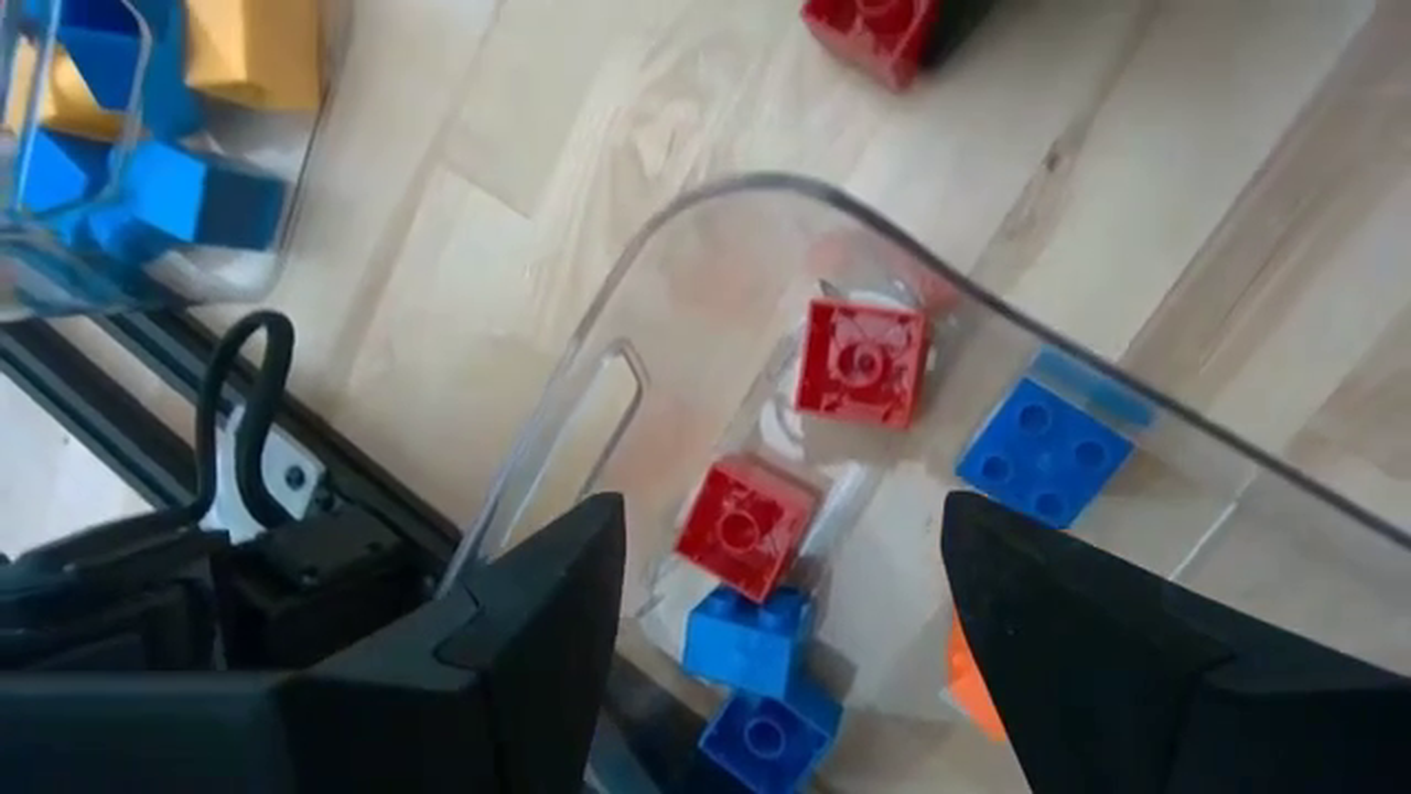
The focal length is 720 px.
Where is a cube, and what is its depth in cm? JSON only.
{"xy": [1046, 453], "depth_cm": 18.2}
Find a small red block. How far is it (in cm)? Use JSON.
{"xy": [752, 510], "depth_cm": 21.4}
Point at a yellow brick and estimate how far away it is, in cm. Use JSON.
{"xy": [252, 36], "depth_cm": 24.5}
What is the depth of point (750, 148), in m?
0.23
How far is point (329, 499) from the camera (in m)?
0.24
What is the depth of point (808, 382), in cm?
20.6
